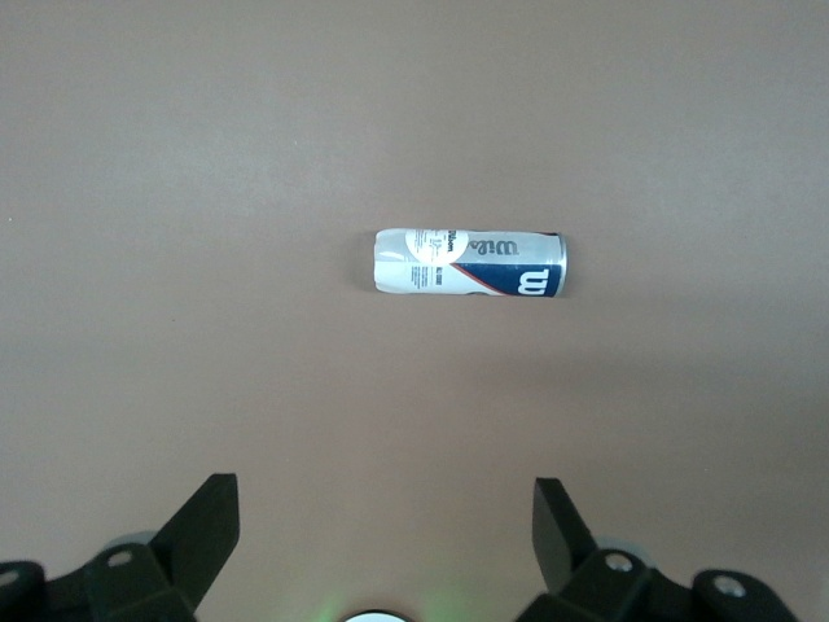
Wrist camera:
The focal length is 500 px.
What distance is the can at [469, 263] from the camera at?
Roughly 551 mm
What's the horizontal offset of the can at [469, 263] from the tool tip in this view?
Right 65 mm
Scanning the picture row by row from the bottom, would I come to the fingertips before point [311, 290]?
Yes
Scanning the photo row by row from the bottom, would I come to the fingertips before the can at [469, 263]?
Yes
